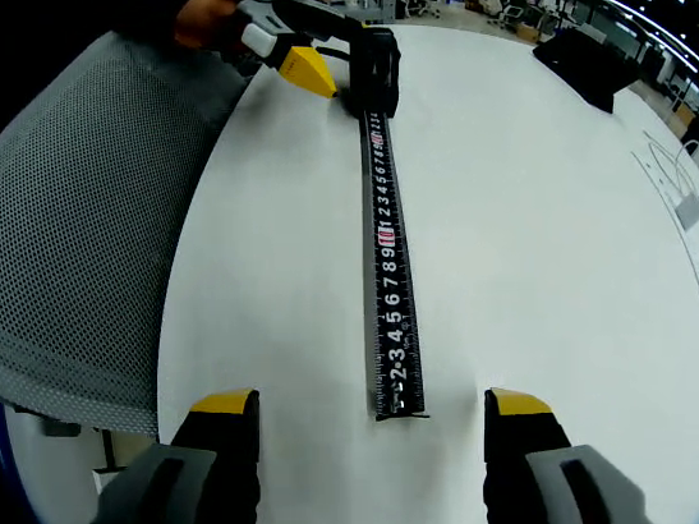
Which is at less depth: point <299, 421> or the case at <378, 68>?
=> I'd say point <299, 421>.
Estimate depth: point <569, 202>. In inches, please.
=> Around 6.8 inches.
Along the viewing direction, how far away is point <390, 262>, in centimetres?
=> Approximately 15.2 centimetres.
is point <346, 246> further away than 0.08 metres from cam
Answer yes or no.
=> yes
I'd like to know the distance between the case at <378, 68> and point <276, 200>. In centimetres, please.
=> About 14.4 centimetres.
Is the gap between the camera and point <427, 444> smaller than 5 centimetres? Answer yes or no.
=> no
